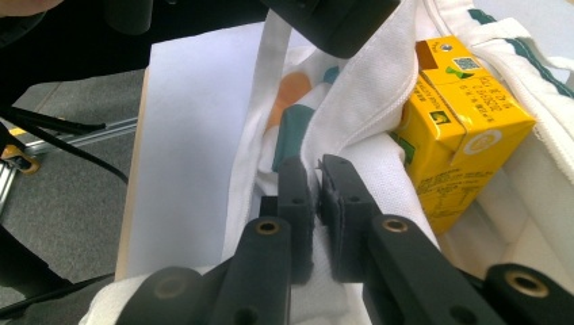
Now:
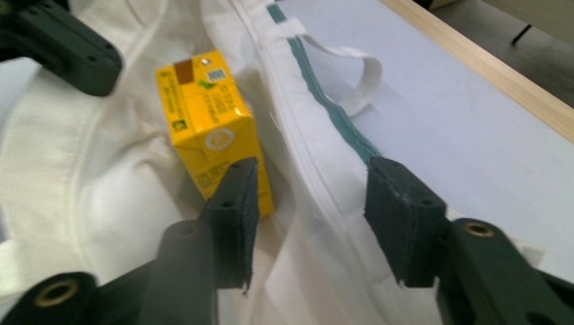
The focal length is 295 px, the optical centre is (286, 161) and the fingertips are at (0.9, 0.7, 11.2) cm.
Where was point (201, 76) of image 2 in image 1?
[446, 63]
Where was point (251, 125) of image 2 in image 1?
[525, 131]
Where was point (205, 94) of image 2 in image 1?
[461, 84]
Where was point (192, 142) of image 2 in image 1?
[455, 140]
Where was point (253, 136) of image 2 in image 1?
[513, 144]
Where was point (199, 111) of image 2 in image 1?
[462, 104]
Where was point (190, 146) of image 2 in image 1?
[447, 145]
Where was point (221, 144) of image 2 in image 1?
[477, 148]
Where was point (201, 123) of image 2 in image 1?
[470, 119]
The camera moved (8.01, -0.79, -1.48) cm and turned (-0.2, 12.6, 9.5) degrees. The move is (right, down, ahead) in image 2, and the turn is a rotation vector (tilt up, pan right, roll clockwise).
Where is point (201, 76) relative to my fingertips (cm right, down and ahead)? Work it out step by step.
Match in image 1: (446, 63)
Lens distortion: small
Corrected for the turn = (446, 63) rotated by (0.2, -12.6, -9.5) degrees = (354, 52)
Parallax in x = 354 - 201 = 153 px
Pixels from centre = 354 - 286 = 68 px
Depth = (focal length * move right - pixels from centre * move ahead) / parallax = (295 * 8.01 - 68 * (-1.48)) / 153 = (2362.95 - (-100.64)) / 153 = 2463.59 / 153 = 16.1 cm
Right of the camera = (x - centre x) * depth / focal length = (201 - 286) * 16.1 / 295 = -4.6 cm
Down from the camera = (y - centre y) * depth / focal length = (76 - 161) * 16.1 / 295 = -4.6 cm
From the fingertips = (right, down, depth) - fingertips = (-4.6, -4.6, 16.1) - (0.9, 0.7, 11.2) = (-5.5, -5.3, 4.9) cm
Between the fingers? no
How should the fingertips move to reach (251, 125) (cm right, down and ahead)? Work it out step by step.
Match in image 1: (525, 131)
Lens distortion: small
Corrected for the turn = (525, 131) rotated by (0.2, -12.6, -9.5) degrees = (426, 105)
Parallax in x = 426 - 251 = 175 px
Pixels from centre = 426 - 286 = 140 px
Depth = (focal length * move right - pixels from centre * move ahead) / parallax = (295 * 8.01 - 140 * (-1.48)) / 175 = (2362.95 - (-207.2)) / 175 = 2570.15 / 175 = 14.7 cm
Right of the camera = (x - centre x) * depth / focal length = (251 - 286) * 14.7 / 295 = -1.7 cm
Down from the camera = (y - centre y) * depth / focal length = (125 - 161) * 14.7 / 295 = -1.8 cm
From the fingertips = (right, down, depth) - fingertips = (-1.7, -1.8, 14.7) - (0.9, 0.7, 11.2) = (-2.6, -2.5, 3.5) cm
Between the fingers? no
